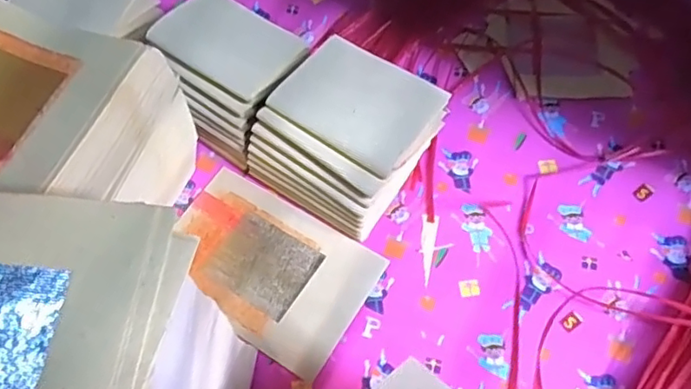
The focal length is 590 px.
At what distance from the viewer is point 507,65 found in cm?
75.0

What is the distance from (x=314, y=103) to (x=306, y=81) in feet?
0.10

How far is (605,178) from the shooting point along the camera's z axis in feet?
2.25

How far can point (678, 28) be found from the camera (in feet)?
2.53

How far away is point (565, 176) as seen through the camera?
69.2cm

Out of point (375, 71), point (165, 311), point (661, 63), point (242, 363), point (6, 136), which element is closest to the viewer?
point (165, 311)

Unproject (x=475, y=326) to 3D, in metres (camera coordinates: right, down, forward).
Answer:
(0.135, 0.138, 0.619)

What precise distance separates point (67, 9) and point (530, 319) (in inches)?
25.24

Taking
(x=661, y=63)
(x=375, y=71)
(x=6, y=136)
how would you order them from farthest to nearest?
(x=661, y=63) > (x=375, y=71) > (x=6, y=136)

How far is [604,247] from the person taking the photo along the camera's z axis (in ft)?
2.13

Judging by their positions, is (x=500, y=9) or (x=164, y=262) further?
(x=500, y=9)

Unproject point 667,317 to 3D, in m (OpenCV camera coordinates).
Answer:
(0.326, 0.124, 0.601)

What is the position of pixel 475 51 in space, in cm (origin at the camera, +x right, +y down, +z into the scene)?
(16.6, -18.3, 76.0)

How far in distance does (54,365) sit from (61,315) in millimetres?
28

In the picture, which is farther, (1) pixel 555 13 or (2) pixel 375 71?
(1) pixel 555 13

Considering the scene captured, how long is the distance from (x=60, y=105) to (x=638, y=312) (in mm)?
585

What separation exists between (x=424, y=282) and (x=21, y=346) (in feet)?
1.33

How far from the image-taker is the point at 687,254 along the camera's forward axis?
0.64 metres

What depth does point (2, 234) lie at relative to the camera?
1.218 feet

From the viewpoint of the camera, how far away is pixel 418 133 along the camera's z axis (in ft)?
1.98

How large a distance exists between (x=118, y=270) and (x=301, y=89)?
0.32 metres

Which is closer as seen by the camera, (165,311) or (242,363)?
(165,311)

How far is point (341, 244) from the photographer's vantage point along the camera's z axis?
25.95 inches
